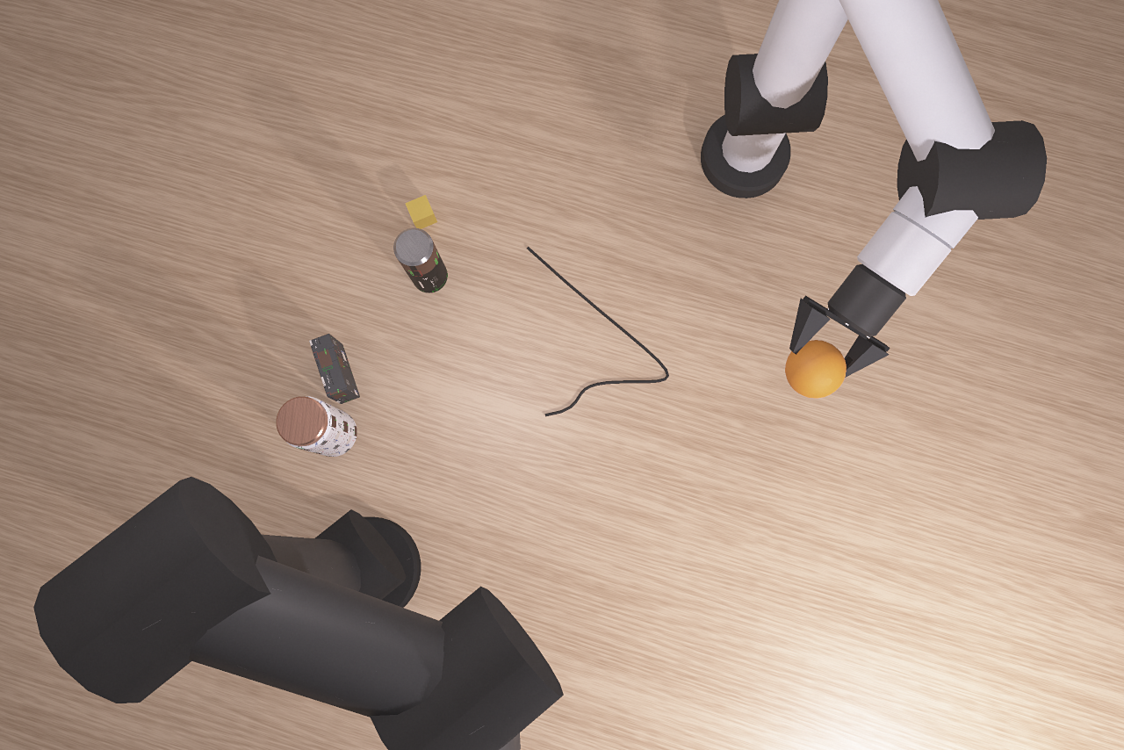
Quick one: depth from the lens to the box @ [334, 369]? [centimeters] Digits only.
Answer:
108.4
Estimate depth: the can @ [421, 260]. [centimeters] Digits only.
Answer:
104.4
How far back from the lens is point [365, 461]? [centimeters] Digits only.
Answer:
113.0
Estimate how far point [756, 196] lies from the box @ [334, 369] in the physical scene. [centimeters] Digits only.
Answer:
66.6
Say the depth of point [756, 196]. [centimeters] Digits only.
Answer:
119.0
